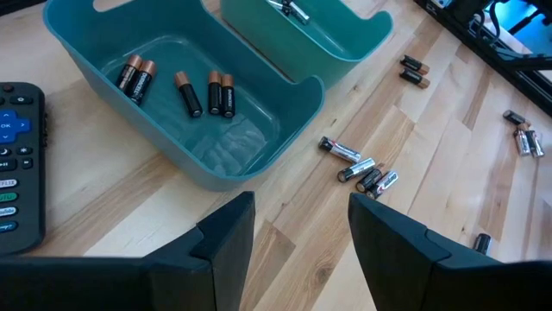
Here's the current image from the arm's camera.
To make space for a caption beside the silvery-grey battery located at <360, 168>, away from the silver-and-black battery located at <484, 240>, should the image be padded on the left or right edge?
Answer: Left.
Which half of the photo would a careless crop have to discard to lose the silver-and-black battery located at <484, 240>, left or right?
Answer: Right.
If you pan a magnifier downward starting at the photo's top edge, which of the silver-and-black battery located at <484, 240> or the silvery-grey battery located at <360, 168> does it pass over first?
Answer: The silvery-grey battery.
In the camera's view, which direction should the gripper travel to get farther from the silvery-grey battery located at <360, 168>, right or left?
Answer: Left.
